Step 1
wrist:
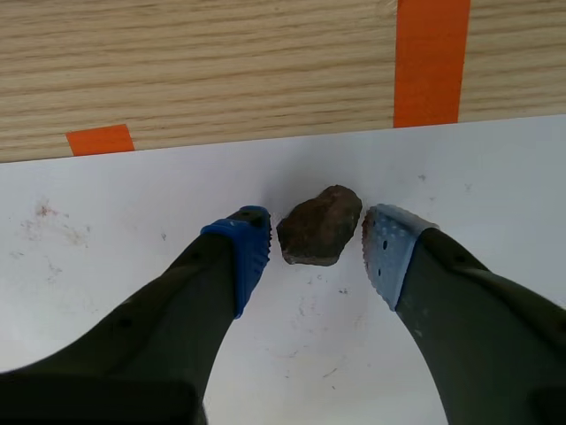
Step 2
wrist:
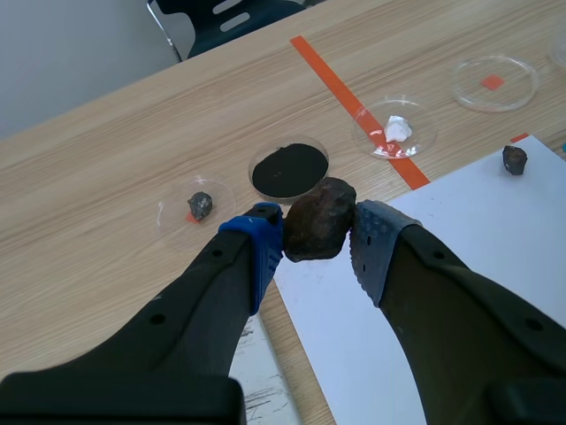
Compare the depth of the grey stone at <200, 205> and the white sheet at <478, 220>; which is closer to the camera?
white sheet

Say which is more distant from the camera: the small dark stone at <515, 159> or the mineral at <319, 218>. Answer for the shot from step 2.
small dark stone

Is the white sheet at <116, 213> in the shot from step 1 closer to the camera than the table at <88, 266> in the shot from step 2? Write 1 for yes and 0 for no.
1

